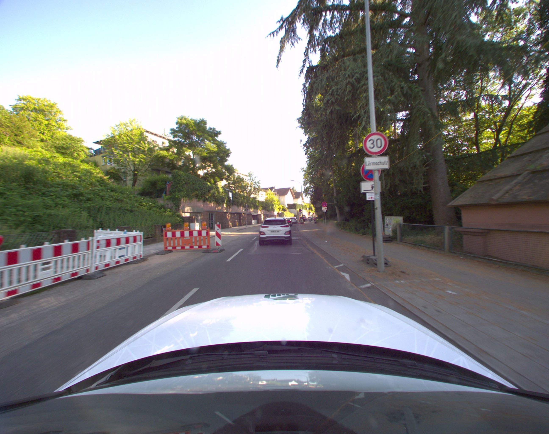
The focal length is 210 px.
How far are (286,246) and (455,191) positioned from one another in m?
10.1

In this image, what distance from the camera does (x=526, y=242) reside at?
5573 millimetres

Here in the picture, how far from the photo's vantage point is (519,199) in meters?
5.35

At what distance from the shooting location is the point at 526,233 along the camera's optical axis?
5567mm

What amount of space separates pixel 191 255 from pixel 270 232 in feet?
12.7

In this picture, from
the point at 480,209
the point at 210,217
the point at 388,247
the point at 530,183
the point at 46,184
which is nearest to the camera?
the point at 530,183

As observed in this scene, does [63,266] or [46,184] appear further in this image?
[46,184]

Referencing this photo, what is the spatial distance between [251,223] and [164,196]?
24.6 metres

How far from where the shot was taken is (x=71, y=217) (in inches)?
426

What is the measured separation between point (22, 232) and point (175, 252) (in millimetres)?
4739

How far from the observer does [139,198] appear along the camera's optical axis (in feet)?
64.5

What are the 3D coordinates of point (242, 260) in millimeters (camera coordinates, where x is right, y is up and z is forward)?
(-1256, -1575, 7268)

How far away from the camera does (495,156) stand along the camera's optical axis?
9.63m

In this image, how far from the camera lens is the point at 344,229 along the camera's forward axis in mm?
17653

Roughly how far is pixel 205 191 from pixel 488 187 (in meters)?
23.6

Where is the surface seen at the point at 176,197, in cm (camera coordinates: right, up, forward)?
(-995, 174, 2002)

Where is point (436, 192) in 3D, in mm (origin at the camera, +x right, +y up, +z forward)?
(7539, 1079, 9804)

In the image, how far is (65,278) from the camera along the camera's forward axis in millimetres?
5028

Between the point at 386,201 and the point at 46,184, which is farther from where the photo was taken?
the point at 46,184

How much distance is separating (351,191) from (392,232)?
14.2 feet

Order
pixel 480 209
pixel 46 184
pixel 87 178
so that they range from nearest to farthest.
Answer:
pixel 480 209, pixel 46 184, pixel 87 178

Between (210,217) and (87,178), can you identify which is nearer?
(87,178)

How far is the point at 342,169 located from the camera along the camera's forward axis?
14.8 metres
